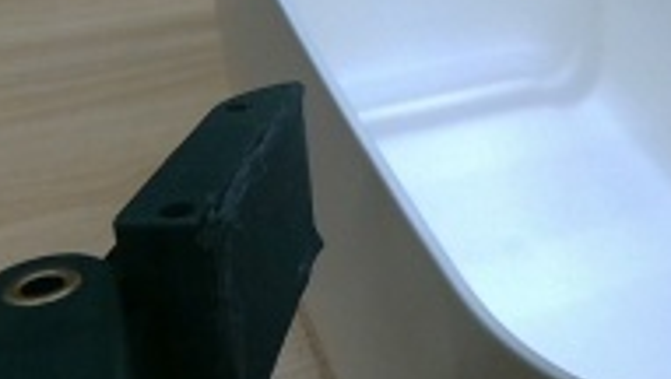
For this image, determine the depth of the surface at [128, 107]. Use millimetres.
356 mm

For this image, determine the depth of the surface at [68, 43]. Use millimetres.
386 mm

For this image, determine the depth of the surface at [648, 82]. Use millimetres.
320 mm

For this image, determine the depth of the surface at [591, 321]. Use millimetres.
272 mm

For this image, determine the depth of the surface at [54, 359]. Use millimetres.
66 mm

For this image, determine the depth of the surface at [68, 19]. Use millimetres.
399 mm

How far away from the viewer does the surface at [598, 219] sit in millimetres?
304 mm

